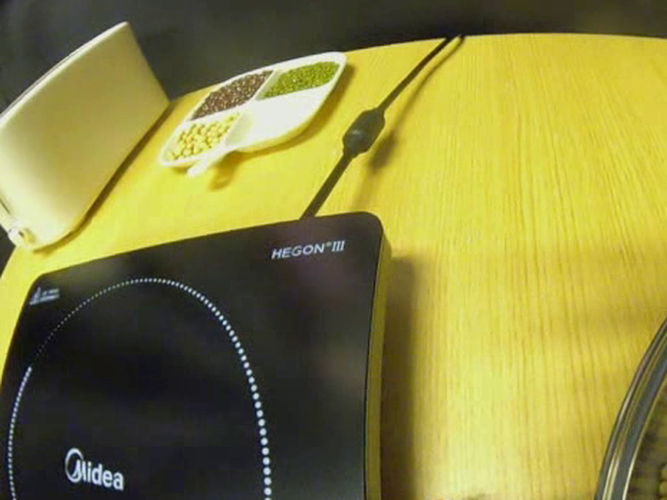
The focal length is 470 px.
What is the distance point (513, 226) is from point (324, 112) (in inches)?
7.56

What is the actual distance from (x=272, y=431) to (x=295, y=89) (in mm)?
302

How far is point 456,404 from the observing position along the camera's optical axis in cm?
16.3

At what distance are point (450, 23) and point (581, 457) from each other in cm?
40.6

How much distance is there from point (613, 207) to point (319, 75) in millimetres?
266

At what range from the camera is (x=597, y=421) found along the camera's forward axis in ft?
0.444

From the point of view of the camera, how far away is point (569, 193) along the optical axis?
21.2 cm

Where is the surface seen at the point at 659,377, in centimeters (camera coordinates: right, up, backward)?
(7.6, -3.4, -8.5)

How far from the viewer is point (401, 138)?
0.940 ft

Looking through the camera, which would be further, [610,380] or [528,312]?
[528,312]

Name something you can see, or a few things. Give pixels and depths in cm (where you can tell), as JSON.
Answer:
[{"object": "black induction cooktop", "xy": [186, 436], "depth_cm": 15.4}, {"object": "white box", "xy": [63, 134]}]

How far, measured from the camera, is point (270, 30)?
0.417m

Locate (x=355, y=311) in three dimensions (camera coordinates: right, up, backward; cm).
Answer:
(0.8, -2.3, -15.7)

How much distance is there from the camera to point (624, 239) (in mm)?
183

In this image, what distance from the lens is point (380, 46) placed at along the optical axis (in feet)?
1.352

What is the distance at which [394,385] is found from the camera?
179 mm

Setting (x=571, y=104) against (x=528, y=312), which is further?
(x=571, y=104)

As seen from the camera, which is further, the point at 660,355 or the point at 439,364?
the point at 439,364
